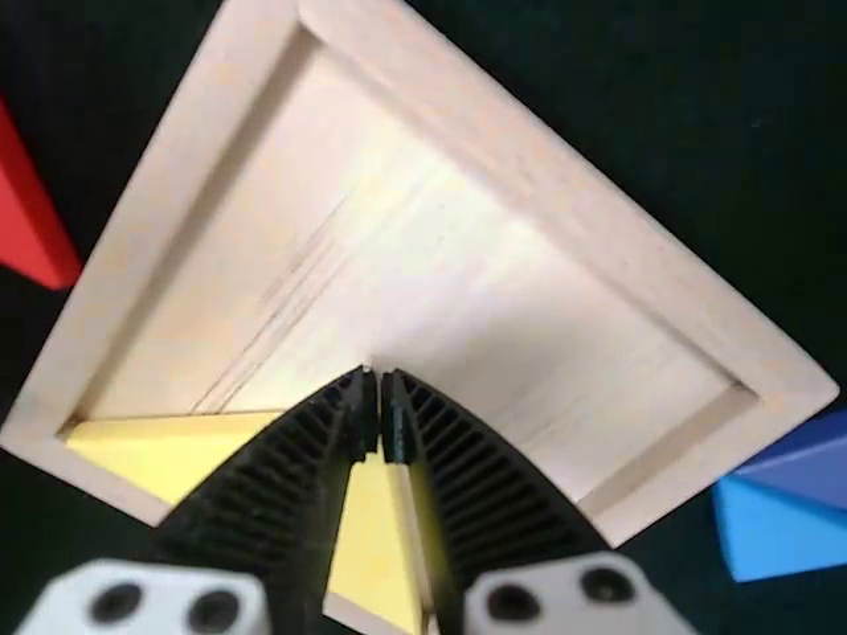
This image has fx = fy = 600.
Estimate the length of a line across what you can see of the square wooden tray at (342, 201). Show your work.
True size: about 13.2 cm
Opposite edges: (128, 187), (703, 486)
Apparent size = sqrt((703 - 128)^2 + (486 - 187)^2) = 648 px
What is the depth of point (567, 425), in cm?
13.4
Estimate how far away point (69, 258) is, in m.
0.118
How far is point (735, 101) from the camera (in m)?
0.104
